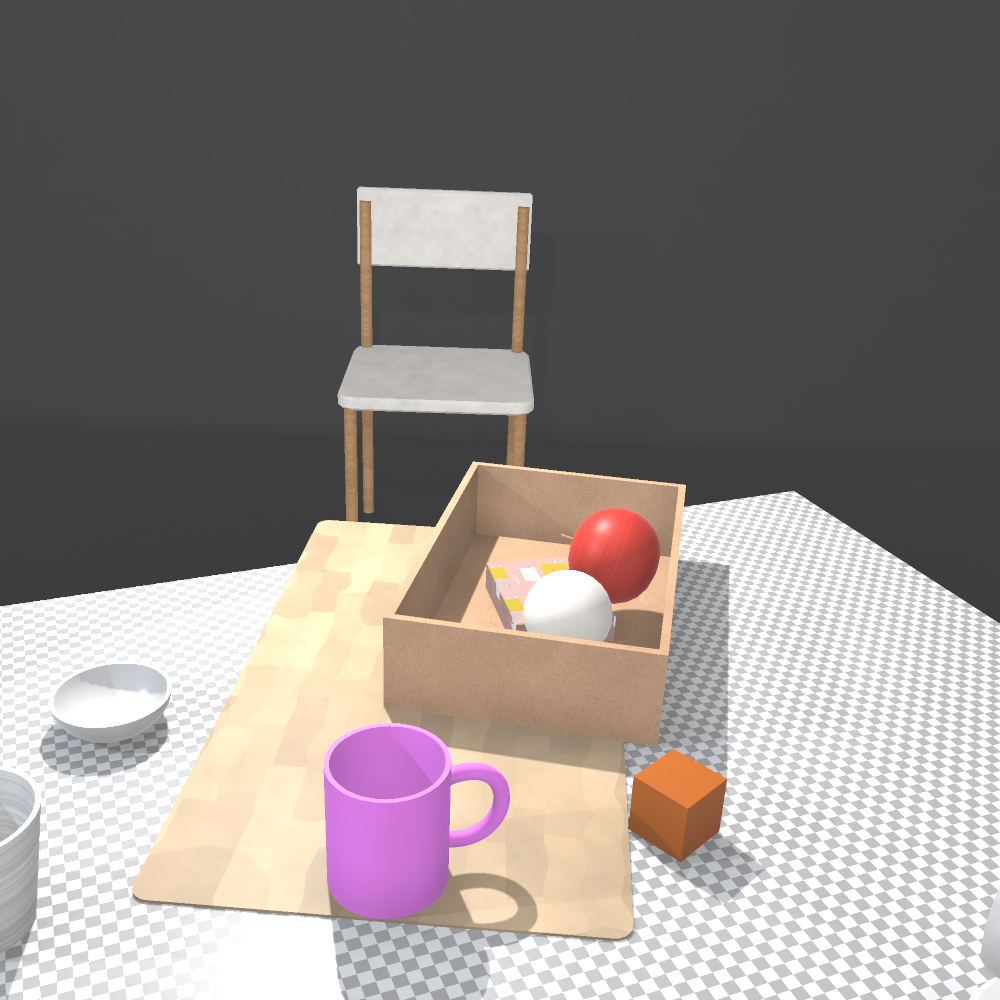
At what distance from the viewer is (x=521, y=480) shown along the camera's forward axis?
41.16 inches

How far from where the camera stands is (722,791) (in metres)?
0.690

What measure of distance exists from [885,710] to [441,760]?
379mm

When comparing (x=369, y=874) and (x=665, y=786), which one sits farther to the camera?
(x=665, y=786)

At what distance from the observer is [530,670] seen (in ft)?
2.556

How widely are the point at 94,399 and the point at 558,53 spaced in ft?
5.662

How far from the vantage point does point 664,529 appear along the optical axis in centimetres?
103.8

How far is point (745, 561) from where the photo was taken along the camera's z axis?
1056 millimetres

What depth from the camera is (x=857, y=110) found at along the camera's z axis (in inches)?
122.63

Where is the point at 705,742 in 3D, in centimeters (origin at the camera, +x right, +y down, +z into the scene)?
(14.6, 17.3, 79.4)

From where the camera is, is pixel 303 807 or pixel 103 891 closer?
pixel 103 891

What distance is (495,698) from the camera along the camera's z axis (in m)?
0.794

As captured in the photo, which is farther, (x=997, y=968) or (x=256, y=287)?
(x=256, y=287)

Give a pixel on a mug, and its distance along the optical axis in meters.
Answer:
[398,835], 0.605 meters

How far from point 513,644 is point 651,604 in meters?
0.226

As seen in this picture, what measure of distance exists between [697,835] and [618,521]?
27.3cm

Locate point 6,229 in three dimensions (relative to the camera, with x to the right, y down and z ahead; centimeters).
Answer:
(-142.8, -78.3, 322.5)

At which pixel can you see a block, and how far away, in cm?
(677, 804), 66.7 cm

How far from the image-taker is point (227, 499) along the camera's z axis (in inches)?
119.63
